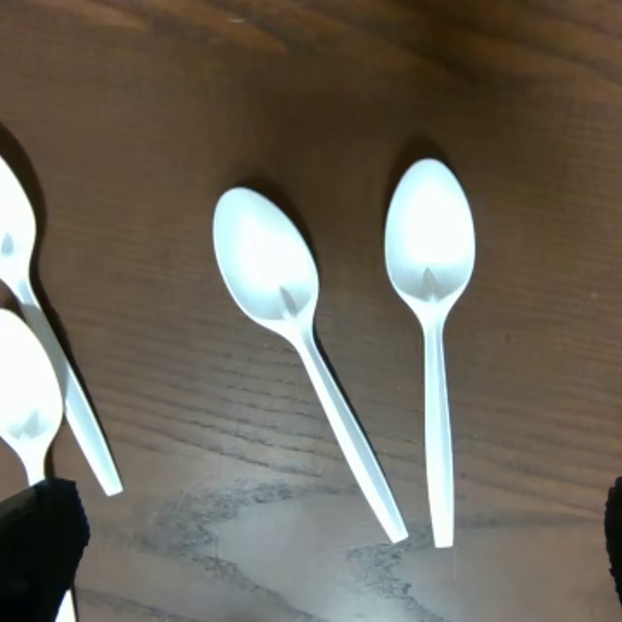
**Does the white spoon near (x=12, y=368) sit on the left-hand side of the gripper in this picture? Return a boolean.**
true

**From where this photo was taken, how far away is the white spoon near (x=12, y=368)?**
23.5 cm

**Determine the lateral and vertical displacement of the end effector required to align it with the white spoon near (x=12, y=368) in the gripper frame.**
left by 13.7 cm and down by 5.3 cm

